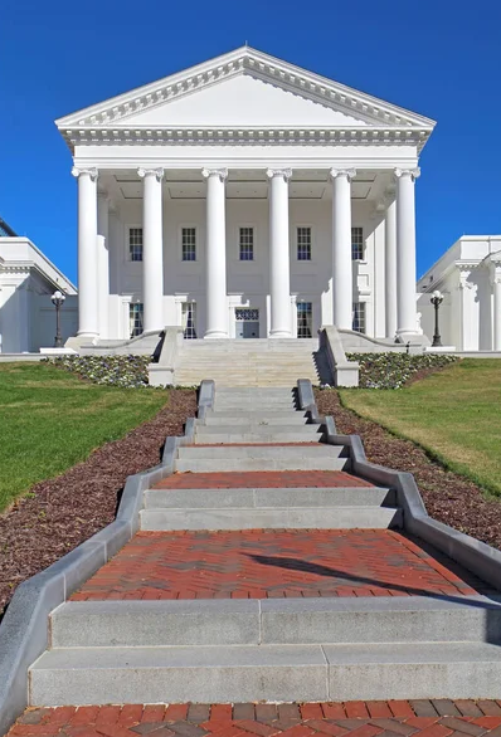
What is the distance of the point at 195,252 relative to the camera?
42680mm

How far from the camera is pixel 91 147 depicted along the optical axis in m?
36.2

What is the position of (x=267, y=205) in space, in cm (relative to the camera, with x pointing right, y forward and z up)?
(106, 4248, 1020)

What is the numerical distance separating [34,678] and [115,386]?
771 inches

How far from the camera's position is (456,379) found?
82.9 feet

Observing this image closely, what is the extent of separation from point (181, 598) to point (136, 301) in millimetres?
36812

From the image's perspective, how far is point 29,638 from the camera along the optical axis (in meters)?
5.09

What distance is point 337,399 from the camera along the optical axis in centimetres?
2029

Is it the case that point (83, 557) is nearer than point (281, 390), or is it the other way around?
point (83, 557)

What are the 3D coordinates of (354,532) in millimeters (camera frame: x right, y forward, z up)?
(1384, 9048, -2189)

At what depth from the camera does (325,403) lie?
63.8ft

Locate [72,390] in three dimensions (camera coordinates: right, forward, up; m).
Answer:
(-5.88, 22.42, -0.73)

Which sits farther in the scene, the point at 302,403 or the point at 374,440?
the point at 302,403

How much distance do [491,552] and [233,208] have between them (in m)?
38.0

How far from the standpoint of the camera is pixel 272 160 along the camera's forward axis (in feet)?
120

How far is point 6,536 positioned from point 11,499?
4.69 ft

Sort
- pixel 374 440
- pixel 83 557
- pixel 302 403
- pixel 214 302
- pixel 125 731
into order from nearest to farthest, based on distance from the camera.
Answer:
pixel 125 731 → pixel 83 557 → pixel 374 440 → pixel 302 403 → pixel 214 302

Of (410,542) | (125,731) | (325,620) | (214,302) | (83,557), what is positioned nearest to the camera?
(125,731)

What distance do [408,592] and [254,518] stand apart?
3416mm

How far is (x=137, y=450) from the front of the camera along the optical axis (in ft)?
42.6

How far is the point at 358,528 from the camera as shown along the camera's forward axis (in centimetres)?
927

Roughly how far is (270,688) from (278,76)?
3688 centimetres

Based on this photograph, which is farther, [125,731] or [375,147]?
[375,147]
